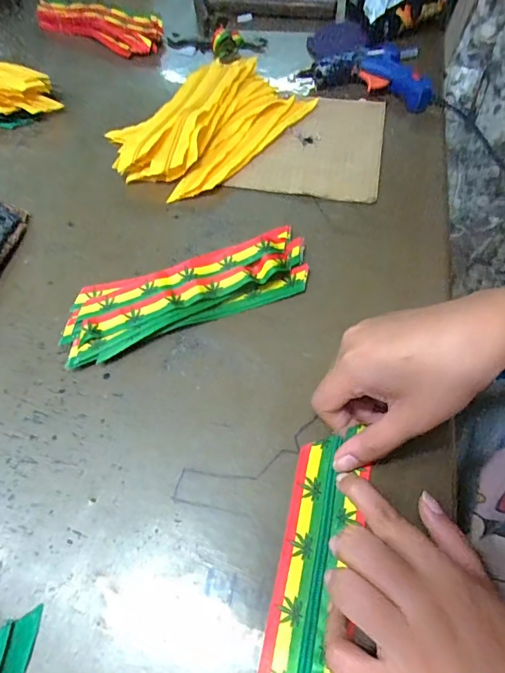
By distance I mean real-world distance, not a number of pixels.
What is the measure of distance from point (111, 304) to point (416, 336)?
222 millimetres

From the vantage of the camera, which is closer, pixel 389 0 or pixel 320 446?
pixel 320 446

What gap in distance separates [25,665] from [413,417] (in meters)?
0.24

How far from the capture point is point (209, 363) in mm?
321

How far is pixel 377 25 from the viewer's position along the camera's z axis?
0.55 m

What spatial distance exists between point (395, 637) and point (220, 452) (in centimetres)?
13.8

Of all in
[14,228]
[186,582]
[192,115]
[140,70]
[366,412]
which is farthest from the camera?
[140,70]

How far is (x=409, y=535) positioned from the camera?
23.3 cm

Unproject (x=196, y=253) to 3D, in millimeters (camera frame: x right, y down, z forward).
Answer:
(-48, -71, 380)

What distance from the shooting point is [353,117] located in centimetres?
47.9

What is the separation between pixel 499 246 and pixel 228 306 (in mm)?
448

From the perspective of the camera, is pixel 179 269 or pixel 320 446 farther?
pixel 179 269

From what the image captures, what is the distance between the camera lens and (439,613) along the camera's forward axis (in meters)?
0.20

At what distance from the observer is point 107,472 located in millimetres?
283

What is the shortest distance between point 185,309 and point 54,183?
0.22m

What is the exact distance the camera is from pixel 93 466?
28.5 centimetres

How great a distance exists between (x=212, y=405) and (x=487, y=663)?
0.640ft

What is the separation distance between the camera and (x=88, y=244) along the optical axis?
15.24 inches

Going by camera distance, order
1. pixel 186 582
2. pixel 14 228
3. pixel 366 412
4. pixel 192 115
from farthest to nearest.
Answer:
pixel 192 115
pixel 14 228
pixel 366 412
pixel 186 582

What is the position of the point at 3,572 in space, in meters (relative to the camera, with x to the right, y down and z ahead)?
(-0.142, 0.135, 0.253)

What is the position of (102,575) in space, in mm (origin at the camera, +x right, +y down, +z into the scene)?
(-85, 136, 252)

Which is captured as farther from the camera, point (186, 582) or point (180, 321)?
point (180, 321)

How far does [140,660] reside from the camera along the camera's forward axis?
230 millimetres
